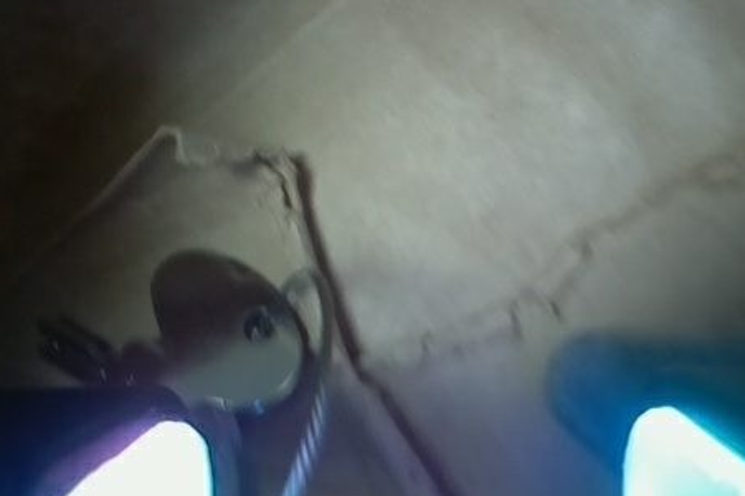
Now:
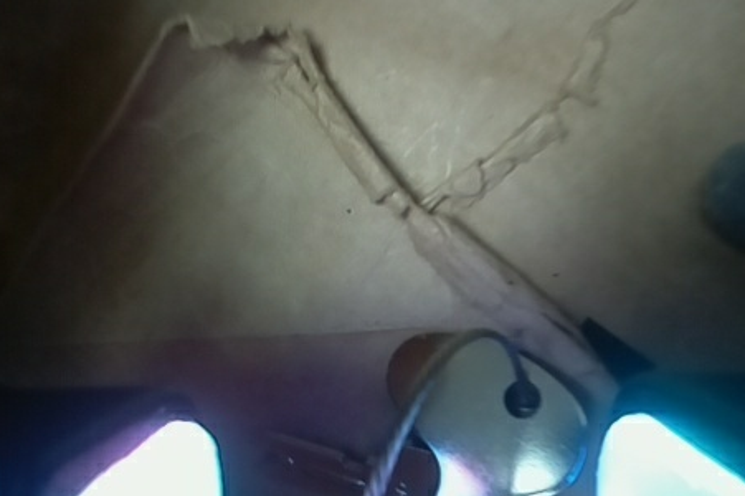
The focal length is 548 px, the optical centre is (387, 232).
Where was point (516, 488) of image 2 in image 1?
out of view
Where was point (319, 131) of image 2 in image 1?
[285, 255]
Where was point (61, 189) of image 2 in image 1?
[54, 232]
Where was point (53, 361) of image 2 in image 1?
[10, 381]
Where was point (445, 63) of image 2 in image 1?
[420, 226]
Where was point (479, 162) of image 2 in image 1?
[426, 337]
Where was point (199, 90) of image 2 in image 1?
[190, 180]
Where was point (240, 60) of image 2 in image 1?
[229, 170]
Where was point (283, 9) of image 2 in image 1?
[287, 124]
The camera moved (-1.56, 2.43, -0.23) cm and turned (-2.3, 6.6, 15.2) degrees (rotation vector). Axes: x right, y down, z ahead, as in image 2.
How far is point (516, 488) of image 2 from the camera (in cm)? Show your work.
Match in image 1: out of view, so can't triangulate
Estimated depth ~ 8.4 cm
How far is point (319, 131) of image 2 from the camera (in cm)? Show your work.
Match in image 1: (285, 255)
Lens distortion: small
With the camera's turn undone = (285, 255) rotated by (2.3, -6.6, -15.2) degrees = (226, 269)
Shift in y = 269 - 131 = 138 px
Pixels from centre = 269 - 232 = 37 px
Depth = (focal length * move down - pixels from centre * move ahead) / shift = (548 * 2.43 - 37 * (-0.23)) / 138 = (1331.64 - (-8.51)) / 138 = 1340.15 / 138 = 9.7 cm
